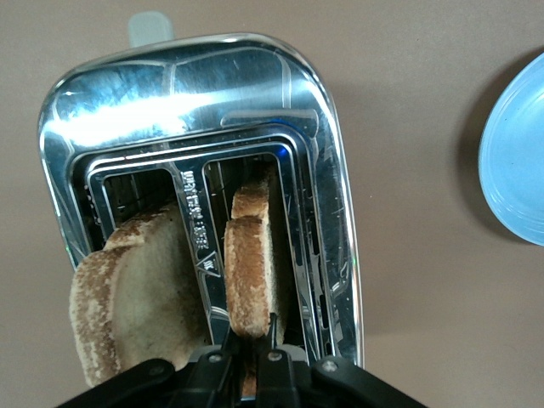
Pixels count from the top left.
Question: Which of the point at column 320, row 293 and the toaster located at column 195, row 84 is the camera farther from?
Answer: the point at column 320, row 293

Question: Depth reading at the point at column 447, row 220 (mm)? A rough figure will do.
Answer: about 343 mm

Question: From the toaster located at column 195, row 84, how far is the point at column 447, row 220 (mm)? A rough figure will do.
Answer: about 301 mm

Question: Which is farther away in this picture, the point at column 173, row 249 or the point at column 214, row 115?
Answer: the point at column 173, row 249

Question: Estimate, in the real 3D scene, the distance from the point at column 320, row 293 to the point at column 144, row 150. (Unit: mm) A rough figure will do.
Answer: about 113 mm

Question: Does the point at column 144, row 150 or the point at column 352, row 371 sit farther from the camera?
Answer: the point at column 144, row 150

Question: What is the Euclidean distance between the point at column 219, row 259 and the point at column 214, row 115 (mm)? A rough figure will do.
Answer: about 72 mm

